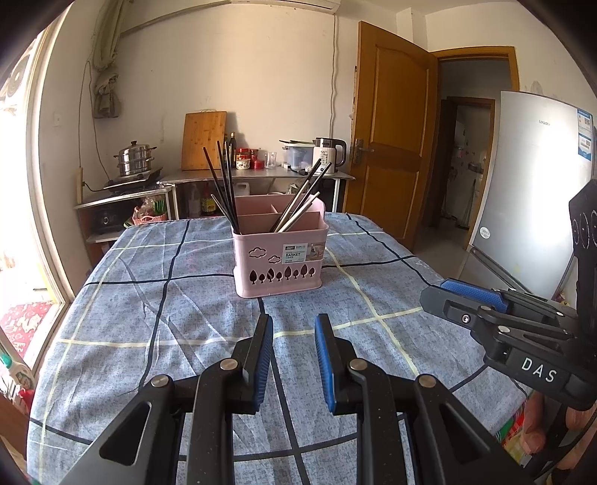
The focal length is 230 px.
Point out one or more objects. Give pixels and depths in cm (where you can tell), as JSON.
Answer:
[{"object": "pink utensil basket", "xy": [278, 257], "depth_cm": 34.7}, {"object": "fridge", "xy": [529, 186]}, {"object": "counter", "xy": [258, 175], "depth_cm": 128.6}, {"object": "table", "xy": [130, 298], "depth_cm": 31.9}]

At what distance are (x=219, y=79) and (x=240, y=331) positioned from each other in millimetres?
1751

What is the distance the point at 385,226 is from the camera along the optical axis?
5.857 ft

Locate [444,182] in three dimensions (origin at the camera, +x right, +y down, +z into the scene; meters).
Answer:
(2.168, -1.138, 2.691)

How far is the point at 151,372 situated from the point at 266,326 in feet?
0.719

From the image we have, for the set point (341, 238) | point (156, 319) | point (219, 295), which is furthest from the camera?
point (341, 238)

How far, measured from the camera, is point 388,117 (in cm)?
130.3

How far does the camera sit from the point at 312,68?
1306 mm

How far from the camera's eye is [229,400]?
6.4cm

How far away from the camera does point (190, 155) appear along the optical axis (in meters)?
1.393

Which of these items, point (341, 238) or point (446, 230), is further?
point (446, 230)

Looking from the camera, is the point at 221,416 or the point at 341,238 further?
the point at 341,238

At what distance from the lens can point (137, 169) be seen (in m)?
1.104

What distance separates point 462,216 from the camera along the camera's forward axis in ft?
10.280

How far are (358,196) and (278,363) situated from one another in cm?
152.5

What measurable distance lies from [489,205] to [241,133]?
5.299ft

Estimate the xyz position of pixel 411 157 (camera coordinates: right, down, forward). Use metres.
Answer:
(0.911, -0.818, 1.509)

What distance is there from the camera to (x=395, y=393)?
6.6 centimetres
